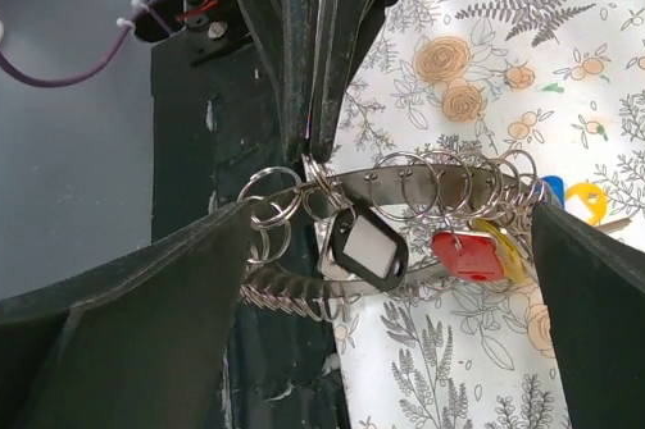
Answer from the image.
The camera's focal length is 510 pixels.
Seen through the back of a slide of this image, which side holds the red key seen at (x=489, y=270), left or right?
Left.
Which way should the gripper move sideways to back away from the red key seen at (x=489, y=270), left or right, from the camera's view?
Left.
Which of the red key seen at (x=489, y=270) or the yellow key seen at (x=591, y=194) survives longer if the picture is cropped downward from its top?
The red key.
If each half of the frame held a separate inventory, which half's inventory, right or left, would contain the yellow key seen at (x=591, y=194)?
Right.
